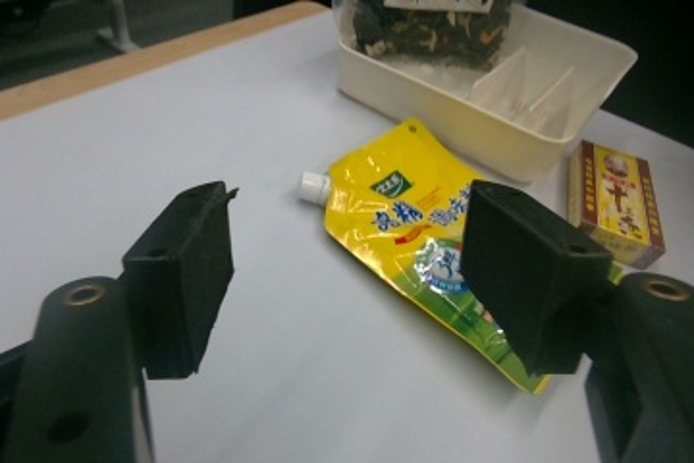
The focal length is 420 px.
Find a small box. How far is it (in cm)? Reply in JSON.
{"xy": [612, 201], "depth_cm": 32.6}
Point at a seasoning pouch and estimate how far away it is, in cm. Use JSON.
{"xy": [392, 191], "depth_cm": 32.0}
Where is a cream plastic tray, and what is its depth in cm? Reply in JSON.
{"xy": [556, 87], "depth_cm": 36.3}
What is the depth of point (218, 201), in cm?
9.6
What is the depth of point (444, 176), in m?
0.340
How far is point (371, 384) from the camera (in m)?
0.222
